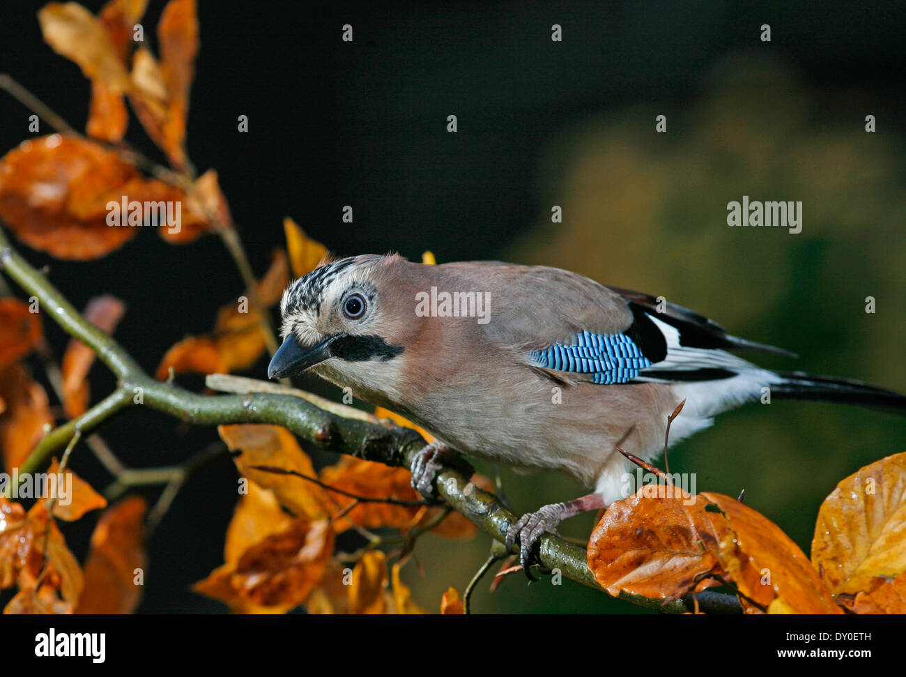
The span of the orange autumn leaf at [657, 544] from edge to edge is 4.7 centimeters.
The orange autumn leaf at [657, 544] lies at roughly 52.3 centimeters from the camera.
